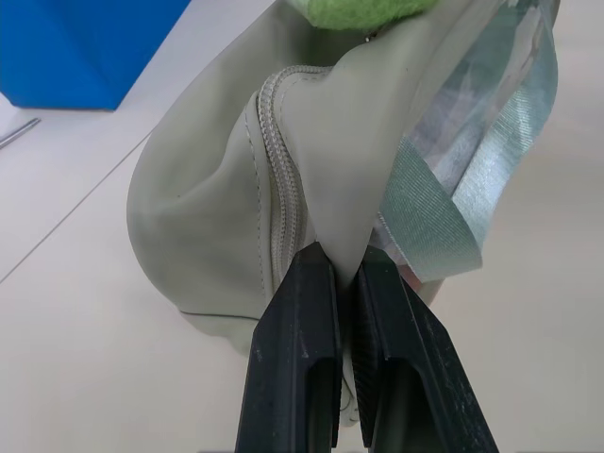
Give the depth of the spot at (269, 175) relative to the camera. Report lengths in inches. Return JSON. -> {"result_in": 3.6}
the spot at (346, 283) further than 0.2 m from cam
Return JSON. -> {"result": false}
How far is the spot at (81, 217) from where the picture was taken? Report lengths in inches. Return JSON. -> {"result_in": 11.3}
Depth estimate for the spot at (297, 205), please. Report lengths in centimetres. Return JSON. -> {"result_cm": 9.4}
